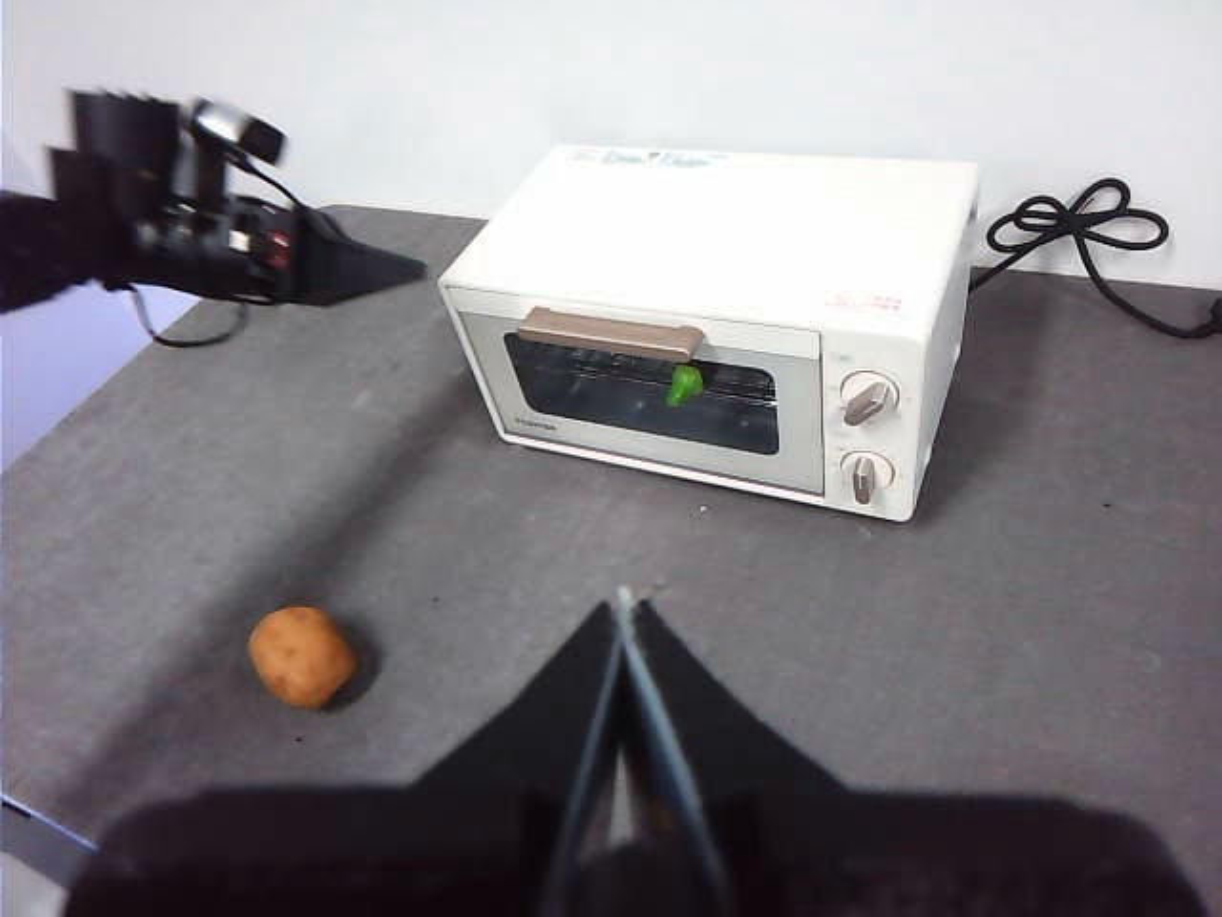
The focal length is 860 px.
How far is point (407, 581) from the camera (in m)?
0.72
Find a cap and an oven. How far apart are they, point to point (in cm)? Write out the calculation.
Cap: at (680, 384), depth ~ 63.6 cm
Oven: at (766, 228), depth ~ 63.0 cm
Gap across the image ~ 13.0 cm
Depth gap = 63.6 - 63.0 = 0.6 cm
Distance = sqrt(gap across the image**2 + depth gap**2) = sqrt(13.0**2 + 0.6**2) = 13.0 cm
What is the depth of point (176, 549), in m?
0.79
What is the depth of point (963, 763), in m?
0.55
